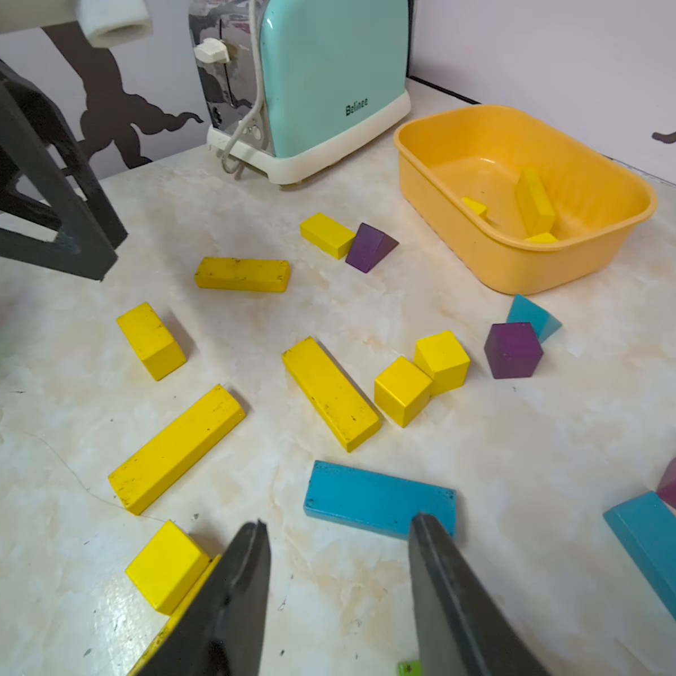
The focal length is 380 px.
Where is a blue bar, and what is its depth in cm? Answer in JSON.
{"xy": [379, 497], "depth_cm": 23.3}
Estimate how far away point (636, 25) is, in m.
0.448
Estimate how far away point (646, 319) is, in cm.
32.4
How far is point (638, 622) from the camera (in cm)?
19.9
